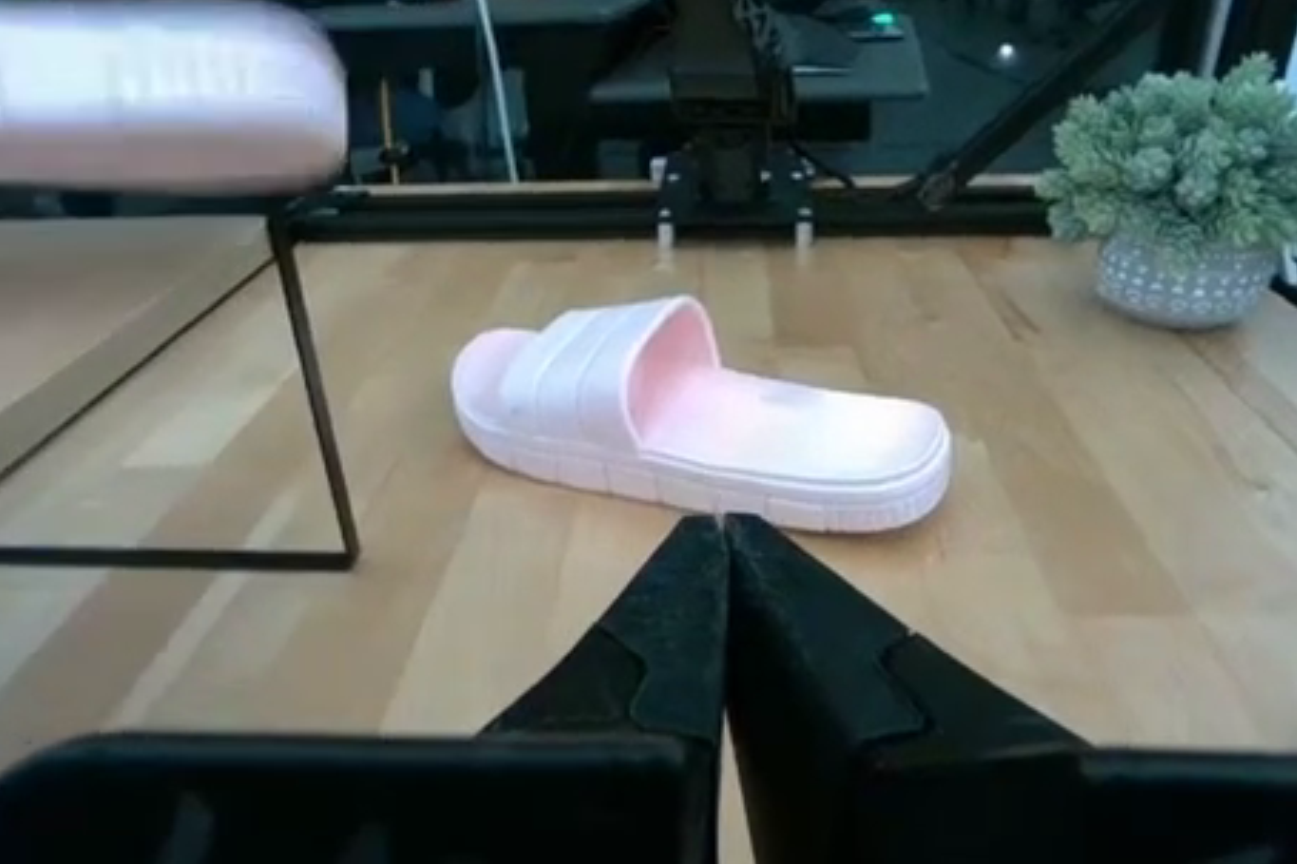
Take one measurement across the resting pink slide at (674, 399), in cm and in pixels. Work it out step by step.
Actual span: about 24.1 cm
Edge pixels: (457, 356), (951, 455)
Apparent span = sqrt((951 - 457)^2 + (455 - 356)^2) = 504 px
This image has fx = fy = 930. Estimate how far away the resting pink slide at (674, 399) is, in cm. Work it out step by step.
Depth = focal length * actual span / apparent span = 930 * 24.1 / 504 = 44.5 cm
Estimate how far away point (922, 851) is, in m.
0.05
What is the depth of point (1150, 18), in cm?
64.3
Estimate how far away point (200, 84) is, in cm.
22.1
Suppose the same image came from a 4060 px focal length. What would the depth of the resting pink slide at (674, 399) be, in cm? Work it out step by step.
Depth = focal length * actual span / apparent span = 4060 * 24.1 / 504 = 194.1 cm
